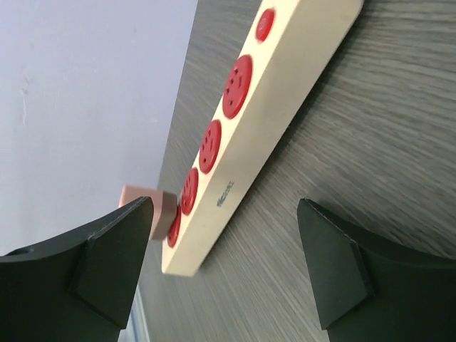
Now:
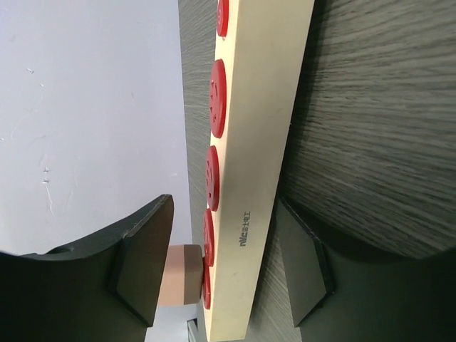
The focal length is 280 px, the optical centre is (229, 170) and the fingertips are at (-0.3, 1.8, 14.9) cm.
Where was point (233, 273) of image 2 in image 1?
[203, 225]
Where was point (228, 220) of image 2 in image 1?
[214, 185]
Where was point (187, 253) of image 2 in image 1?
[165, 199]
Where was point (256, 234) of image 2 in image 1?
[232, 200]
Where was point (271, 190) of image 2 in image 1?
[256, 171]
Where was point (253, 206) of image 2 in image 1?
[237, 179]
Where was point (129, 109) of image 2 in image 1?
[127, 43]
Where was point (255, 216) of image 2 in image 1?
[236, 187]
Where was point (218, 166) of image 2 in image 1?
[220, 140]
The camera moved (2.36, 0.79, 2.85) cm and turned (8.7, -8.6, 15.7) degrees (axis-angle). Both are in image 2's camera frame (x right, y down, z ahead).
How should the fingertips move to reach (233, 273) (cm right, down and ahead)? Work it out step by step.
Same point in image 1: (203, 225)
Lens distortion: small
Without the rotation = (203, 225) rotated by (-8.7, 8.6, -15.7) degrees = (267, 270)
Disparity in x = 267 - 233 = 34 px
Pixels from centre = 267 - 229 = 38 px
Depth = (focal length * move right - pixels from centre * move ahead) / disparity = (280 * 2.36 - 38 * 2.85) / 34 = (660.8 - 108.3) / 34 = 552.5 / 34 = 16.2 cm
Right of the camera = (x - centre x) * depth / focal length = (233 - 229) * 16.2 / 280 = 0.2 cm
Down from the camera = (y - centre y) * depth / focal length = (273 - 170) * 16.2 / 280 = 6.0 cm
From the fingertips = (right, down, depth) - fingertips = (0.2, 6.0, 16.2) - (-0.3, 1.8, 14.9) = (0.5, 4.2, 1.3) cm
Would the fingertips close on that exact spot? no
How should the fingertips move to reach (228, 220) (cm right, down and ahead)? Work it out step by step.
Same point in image 1: (214, 185)
Lens distortion: small
Without the rotation = (214, 185) rotated by (-8.7, 8.6, -15.7) degrees = (266, 226)
Disparity in x = 266 - 228 = 38 px
Pixels from centre = 266 - 229 = 37 px
Depth = (focal length * move right - pixels from centre * move ahead) / disparity = (280 * 2.36 - 37 * 2.85) / 38 = (660.8 - 105.45) / 38 = 555.35 / 38 = 14.6 cm
Right of the camera = (x - centre x) * depth / focal length = (228 - 229) * 14.6 / 280 = -0.1 cm
Down from the camera = (y - centre y) * depth / focal length = (220 - 170) * 14.6 / 280 = 2.6 cm
From the fingertips = (right, down, depth) - fingertips = (-0.1, 2.6, 14.6) - (-0.3, 1.8, 14.9) = (0.2, 0.8, -0.3) cm
Would the fingertips close on that exact spot? yes
